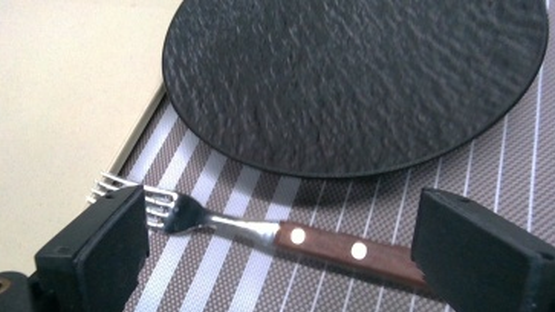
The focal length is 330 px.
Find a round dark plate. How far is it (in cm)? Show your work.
Pixel: (329, 87)
Opposite edges: (167, 88), (526, 88)
Span in pixels = 526 − 167 = 359 px
Actual span ≈ 18.3 cm
Distance = focal length × actual span / span in pixels = 330 × 18.3 / 359 = 16.8 cm
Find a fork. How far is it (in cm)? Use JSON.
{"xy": [176, 214], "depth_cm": 18.1}
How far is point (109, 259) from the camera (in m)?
0.07
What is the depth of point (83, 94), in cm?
24.7
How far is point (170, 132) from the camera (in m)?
0.21
